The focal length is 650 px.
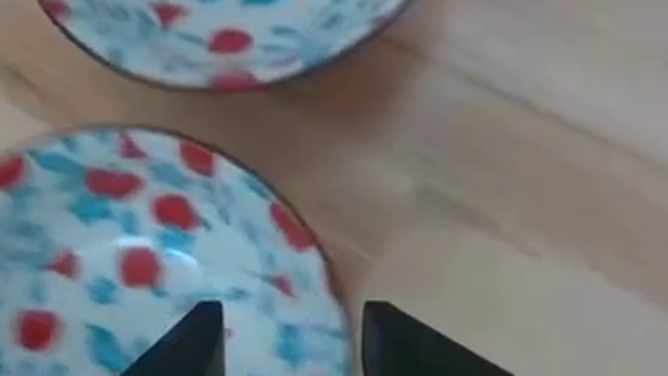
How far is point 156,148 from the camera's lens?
157mm

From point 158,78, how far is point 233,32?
0.154ft

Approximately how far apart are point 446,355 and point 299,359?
9.7 centimetres

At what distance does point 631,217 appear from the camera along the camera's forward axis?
0.199 meters

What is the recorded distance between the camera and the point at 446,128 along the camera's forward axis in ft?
0.671

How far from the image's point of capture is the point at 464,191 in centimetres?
20.3

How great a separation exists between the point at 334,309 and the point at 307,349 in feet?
0.087

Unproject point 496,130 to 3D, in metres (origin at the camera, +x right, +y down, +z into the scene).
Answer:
(0.047, -0.017, 0.203)

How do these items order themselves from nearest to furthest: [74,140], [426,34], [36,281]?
[74,140], [36,281], [426,34]

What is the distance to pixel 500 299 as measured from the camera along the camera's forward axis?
0.200 metres

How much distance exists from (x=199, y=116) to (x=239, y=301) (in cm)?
6.2

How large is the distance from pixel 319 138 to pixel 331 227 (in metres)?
0.028

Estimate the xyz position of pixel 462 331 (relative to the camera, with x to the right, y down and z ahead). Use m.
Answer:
(0.037, 0.043, 0.200)

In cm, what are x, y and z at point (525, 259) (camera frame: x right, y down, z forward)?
(5.5, 2.1, 20.0)

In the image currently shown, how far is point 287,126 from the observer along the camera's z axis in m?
0.208

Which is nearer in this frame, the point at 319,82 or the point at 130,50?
the point at 130,50

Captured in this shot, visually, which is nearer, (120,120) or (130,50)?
(130,50)

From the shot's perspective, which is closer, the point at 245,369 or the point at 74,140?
the point at 74,140

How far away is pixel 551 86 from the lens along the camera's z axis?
203mm

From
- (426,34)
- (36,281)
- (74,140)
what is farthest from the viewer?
(426,34)

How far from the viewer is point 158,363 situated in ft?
0.256

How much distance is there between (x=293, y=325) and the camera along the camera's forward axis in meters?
0.181

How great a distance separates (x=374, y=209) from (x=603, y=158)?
0.066 meters
